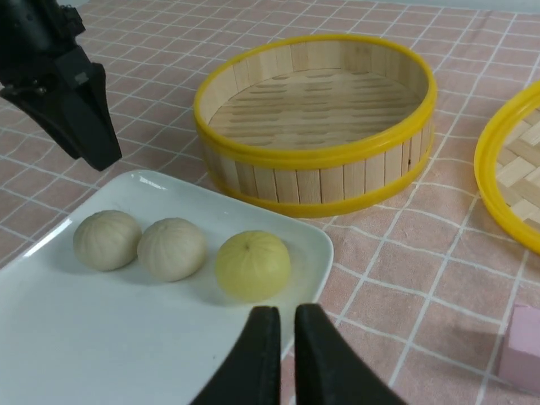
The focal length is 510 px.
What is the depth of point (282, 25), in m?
0.77
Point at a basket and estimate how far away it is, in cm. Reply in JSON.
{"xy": [314, 107], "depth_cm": 52.9}
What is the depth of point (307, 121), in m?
0.51
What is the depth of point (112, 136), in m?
0.36
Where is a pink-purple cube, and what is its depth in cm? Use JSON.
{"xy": [539, 356], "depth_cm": 28.1}
